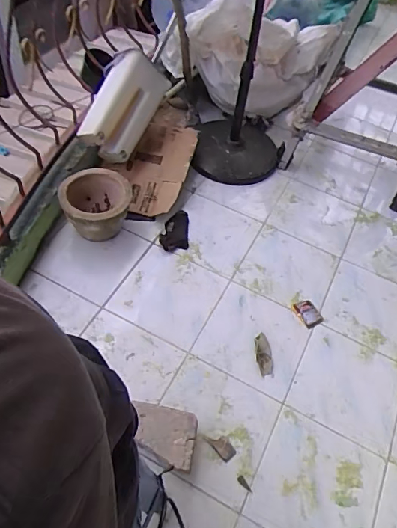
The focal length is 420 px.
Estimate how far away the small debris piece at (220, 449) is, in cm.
109.4
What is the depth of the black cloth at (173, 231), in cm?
150.8
